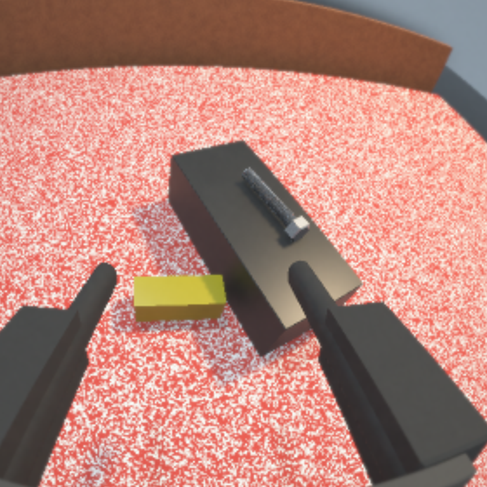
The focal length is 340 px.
Give me the range from the camera to the block at (178,298).

26.6 centimeters.

How far away along the pointing direction is the bolt from the gripper fingertips?

13.6 centimeters.

Where's pixel (146,216) relative to the claw, left or right?

Left.

Is the closest approach of the TCP's axis to the box at (253,240) within 3.4 centimeters?

No.

